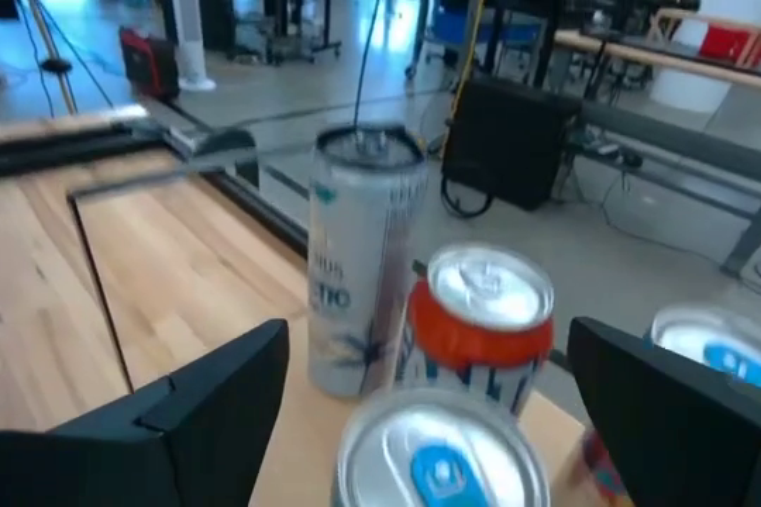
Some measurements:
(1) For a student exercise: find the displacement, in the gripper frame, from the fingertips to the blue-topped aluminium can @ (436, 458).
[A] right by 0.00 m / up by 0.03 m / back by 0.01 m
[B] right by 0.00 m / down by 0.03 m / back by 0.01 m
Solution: [B]
